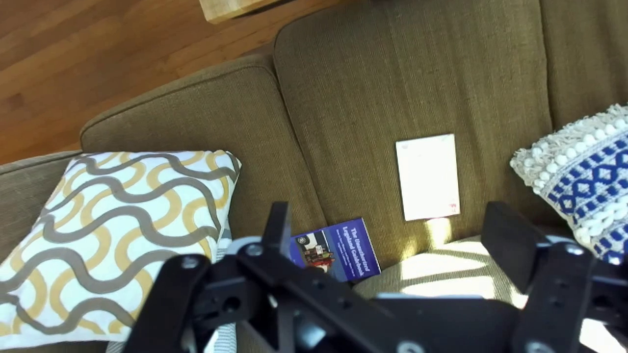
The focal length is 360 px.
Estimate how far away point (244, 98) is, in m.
0.843
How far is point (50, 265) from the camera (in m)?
0.640
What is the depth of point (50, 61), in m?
1.479
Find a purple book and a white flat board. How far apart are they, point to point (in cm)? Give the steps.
Purple book: at (338, 250), depth: about 88.9 cm
White flat board: at (428, 177), depth: about 80.9 cm
Gap in the image plane: about 26.7 cm
Depth gap = 88.9 - 80.9 = 8.0 cm
Straight-line distance = sqrt(gap in the image plane^2 + depth gap^2) = sqrt(26.7^2 + 8.0^2) = 27.9 cm
